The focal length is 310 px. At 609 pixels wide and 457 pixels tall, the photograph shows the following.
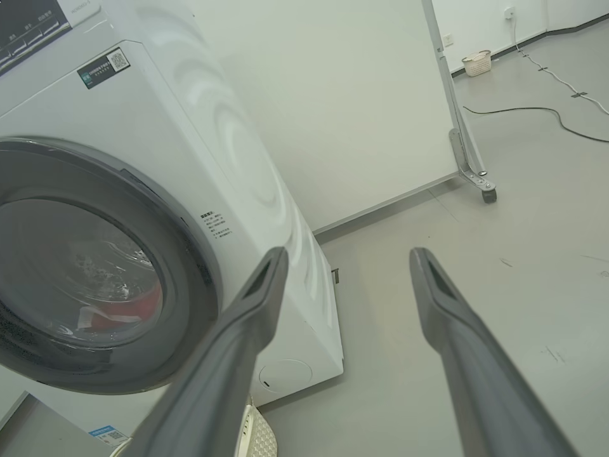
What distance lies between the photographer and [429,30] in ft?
2.83

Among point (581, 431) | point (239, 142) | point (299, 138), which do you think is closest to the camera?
point (581, 431)

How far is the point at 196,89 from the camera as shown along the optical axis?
0.54 metres

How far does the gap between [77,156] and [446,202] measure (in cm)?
99.5

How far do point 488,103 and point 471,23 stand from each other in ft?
3.57

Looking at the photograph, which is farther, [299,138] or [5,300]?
[299,138]

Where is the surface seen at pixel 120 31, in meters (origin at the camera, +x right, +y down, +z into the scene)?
(-0.212, -0.228, 0.390)

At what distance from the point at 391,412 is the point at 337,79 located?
856 mm

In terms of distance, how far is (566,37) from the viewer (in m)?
2.11

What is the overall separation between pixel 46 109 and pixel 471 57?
270.0 cm

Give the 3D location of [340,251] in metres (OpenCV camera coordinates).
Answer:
(0.128, 0.080, 1.108)

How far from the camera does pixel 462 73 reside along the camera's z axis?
2444 mm

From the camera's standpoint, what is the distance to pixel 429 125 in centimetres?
97.2

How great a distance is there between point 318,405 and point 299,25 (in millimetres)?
934

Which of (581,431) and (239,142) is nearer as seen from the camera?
(581,431)

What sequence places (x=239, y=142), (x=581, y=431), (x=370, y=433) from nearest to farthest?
(x=581, y=431), (x=370, y=433), (x=239, y=142)

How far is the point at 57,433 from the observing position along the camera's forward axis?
37.94 inches

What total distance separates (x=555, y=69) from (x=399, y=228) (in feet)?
5.04

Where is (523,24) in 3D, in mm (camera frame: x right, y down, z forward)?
(1671, -1576, 2284)

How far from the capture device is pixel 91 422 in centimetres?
67.0

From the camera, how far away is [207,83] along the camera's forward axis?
61.6 cm

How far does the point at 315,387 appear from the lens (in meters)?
0.66

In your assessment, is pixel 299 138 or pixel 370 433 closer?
pixel 370 433
